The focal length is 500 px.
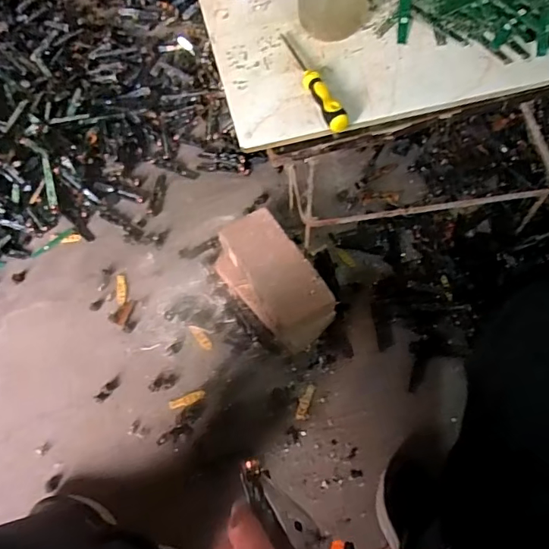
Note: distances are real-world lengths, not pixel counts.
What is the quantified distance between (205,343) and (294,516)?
0.515m

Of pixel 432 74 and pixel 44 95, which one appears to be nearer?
pixel 432 74

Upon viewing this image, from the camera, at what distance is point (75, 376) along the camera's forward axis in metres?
0.826

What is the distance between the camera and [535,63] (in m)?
0.517

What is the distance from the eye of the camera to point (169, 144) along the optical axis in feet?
3.344

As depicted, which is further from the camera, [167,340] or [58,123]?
[58,123]

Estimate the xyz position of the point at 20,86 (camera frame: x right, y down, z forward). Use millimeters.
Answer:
(-525, -388, 1034)

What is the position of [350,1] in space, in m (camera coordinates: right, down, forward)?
(0.079, -0.284, 0.520)

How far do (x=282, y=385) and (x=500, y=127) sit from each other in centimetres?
65.8

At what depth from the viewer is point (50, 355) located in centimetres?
83.7

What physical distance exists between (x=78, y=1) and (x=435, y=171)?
36.19 inches

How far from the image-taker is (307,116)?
1.655 ft

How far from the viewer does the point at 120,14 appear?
115.6 cm

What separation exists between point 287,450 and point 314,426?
0.055 meters

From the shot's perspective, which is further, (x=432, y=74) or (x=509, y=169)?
(x=509, y=169)

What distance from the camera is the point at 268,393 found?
0.807m

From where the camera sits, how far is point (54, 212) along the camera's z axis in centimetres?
94.4

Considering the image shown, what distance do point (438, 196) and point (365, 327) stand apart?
292 millimetres

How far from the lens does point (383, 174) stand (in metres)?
0.975

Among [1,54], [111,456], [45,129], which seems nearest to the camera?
[111,456]

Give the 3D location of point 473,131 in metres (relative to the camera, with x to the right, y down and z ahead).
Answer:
(0.393, -0.282, 0.986)

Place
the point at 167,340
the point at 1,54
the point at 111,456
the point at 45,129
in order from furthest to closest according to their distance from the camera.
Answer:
the point at 1,54
the point at 45,129
the point at 167,340
the point at 111,456

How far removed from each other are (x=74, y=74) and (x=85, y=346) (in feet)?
1.962
